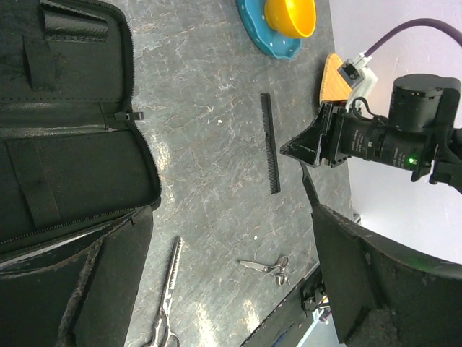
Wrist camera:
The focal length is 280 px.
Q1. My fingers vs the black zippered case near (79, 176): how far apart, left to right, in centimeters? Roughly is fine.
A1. 14 to the left

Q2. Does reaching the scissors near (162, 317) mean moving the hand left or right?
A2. left

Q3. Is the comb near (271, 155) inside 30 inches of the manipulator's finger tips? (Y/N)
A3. Y

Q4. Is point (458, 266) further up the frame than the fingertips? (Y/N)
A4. N

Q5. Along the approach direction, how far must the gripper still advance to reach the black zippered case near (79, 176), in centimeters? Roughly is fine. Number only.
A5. 8

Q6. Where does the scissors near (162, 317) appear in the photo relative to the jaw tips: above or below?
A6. below

